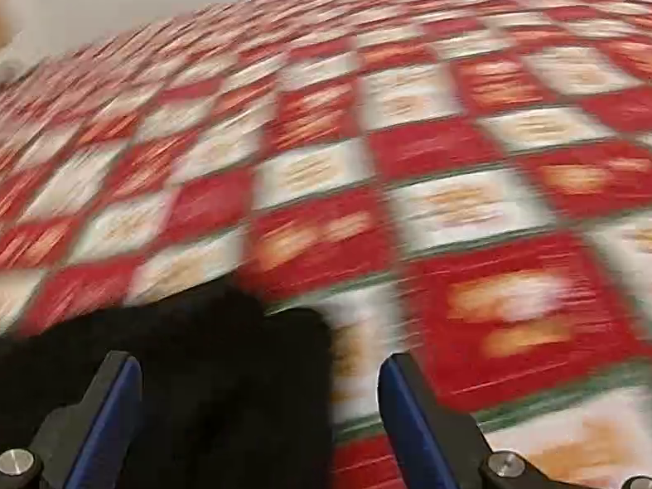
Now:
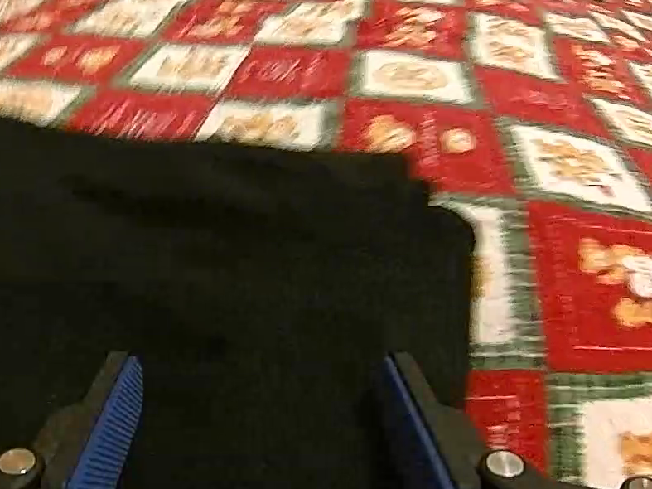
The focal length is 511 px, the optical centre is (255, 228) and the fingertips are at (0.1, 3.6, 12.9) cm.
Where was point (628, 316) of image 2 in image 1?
[508, 345]
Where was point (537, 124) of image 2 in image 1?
[427, 176]
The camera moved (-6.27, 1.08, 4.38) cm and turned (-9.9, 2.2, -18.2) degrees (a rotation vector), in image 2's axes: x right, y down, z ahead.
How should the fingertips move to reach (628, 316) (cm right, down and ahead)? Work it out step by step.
Match in image 1: (508, 345)
Lens distortion: too large to triangulate
Estimated depth ≈ 15.9 cm
Right of the camera ≈ 14.6 cm
Down from the camera ≈ 3.4 cm
Offset = (right, down, depth) − fingertips = (14.6, 3.4, 15.9) − (0.1, 3.6, 12.9) = (14.5, -0.2, 3.0) cm
If I closed now, would that point be between the fingertips? no
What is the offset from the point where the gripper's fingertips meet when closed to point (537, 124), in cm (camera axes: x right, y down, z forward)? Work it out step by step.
Match in image 1: (427, 176)
Lens distortion: too large to triangulate
Estimated depth ≈ 28.5 cm
Right of the camera ≈ 17.9 cm
Down from the camera ≈ -6.6 cm
Offset = (right, down, depth) − fingertips = (17.9, -6.6, 28.5) − (0.1, 3.6, 12.9) = (17.8, -10.2, 15.6) cm
If I closed now, would that point be between the fingertips? no
